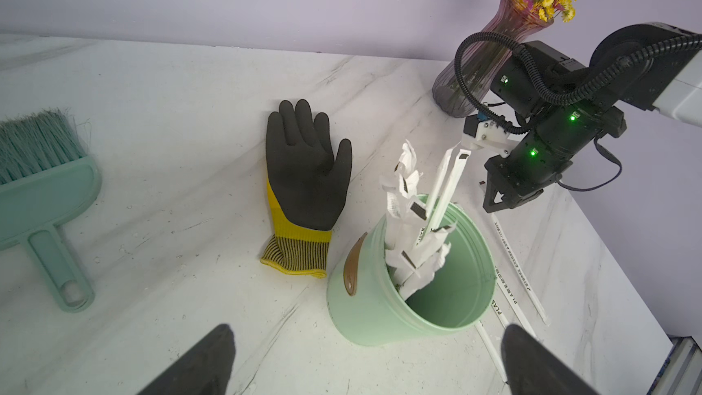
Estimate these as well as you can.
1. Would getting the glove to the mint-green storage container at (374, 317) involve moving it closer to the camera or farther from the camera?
Closer
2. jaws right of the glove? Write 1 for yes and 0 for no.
1
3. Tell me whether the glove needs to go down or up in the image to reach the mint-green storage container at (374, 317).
Down
